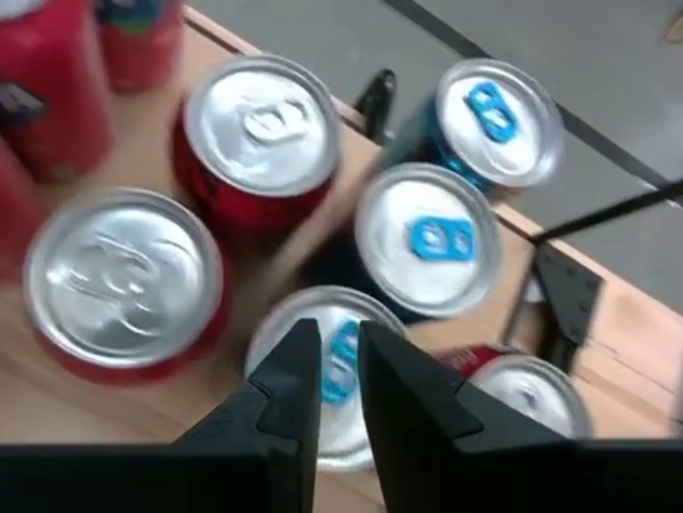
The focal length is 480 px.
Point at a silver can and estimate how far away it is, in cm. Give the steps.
Position in the image: (519, 378)
Endpoints: (488, 363), (590, 418)
Span in the image = √((590 - 488)² + (418 - 363)²) = 116 px
True span ≈ 4.2 cm
Depth = focal length × true span / span in the image = 480 × 4.2 / 116 = 17.4 cm
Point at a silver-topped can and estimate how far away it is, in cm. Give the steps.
Position in the image: (123, 269)
Endpoints: (28, 309), (223, 263)
Span in the image = √((223 - 28)² + (309 - 263)²) = 200 px
True span ≈ 5.6 cm
Depth = focal length × true span / span in the image = 480 × 5.6 / 200 = 13.4 cm
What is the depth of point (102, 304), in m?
0.14
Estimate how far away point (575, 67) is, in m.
1.63
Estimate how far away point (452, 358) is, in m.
0.18
